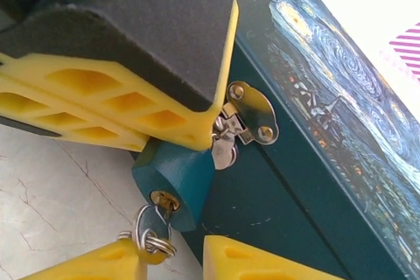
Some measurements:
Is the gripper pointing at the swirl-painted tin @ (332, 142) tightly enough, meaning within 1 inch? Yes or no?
No.

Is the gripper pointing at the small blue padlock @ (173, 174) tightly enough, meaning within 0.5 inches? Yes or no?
No.

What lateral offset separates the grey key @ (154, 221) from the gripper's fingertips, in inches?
For the grey key @ (154, 221): 0.2 inches to the left.

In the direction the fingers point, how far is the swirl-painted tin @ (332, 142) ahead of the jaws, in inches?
Looks like 1.1 inches.

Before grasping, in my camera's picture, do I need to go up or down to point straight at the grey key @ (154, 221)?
Up.

